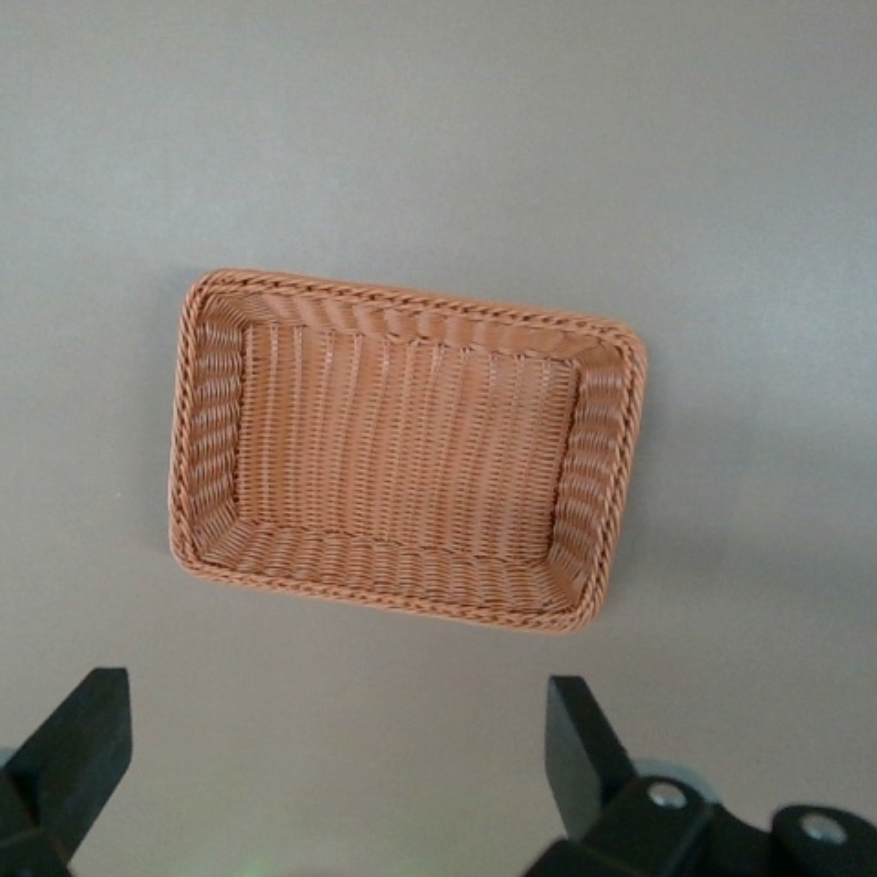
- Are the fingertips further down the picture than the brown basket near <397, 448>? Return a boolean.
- True.
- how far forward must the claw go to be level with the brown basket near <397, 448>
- For the fingertips to be even with the brown basket near <397, 448>, the arm must advance 433 millimetres.
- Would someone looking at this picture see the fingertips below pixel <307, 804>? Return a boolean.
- False.
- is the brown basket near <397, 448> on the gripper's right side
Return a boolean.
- true
